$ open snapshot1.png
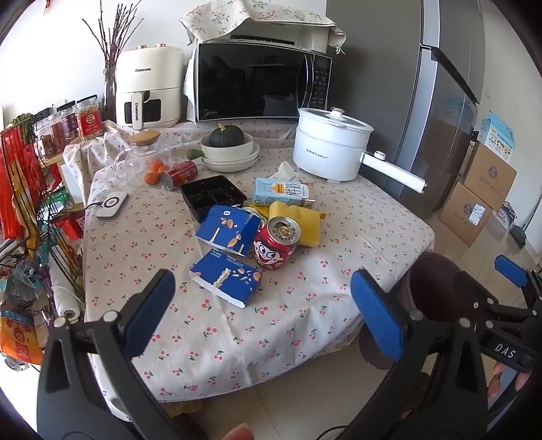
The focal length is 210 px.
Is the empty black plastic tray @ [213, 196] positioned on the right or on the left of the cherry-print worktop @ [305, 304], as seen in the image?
Left
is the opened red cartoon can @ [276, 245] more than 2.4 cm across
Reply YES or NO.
YES
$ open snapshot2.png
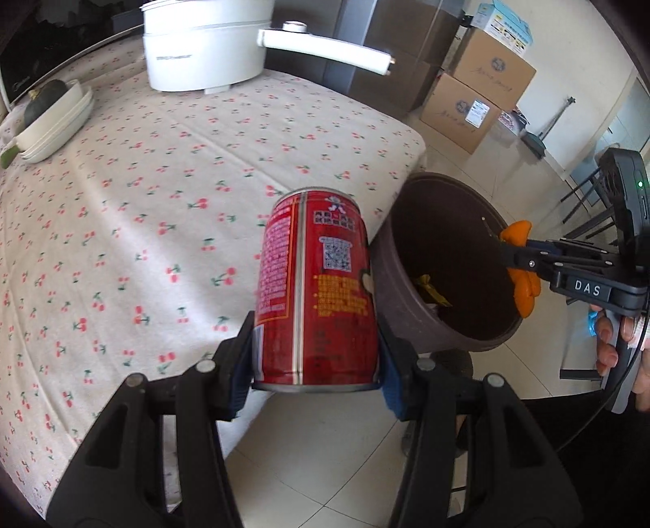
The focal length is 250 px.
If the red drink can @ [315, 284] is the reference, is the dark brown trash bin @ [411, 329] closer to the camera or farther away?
Farther
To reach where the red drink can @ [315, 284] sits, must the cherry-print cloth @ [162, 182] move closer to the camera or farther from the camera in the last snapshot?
Closer
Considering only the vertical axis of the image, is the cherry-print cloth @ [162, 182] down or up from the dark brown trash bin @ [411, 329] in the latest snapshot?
Up
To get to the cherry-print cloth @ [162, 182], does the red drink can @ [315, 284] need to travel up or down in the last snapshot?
Up
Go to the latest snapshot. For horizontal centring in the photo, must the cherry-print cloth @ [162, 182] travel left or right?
Right
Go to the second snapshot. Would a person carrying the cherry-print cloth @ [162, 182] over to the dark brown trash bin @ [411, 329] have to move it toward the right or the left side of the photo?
Right
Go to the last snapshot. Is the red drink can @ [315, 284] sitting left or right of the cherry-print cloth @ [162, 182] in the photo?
Right
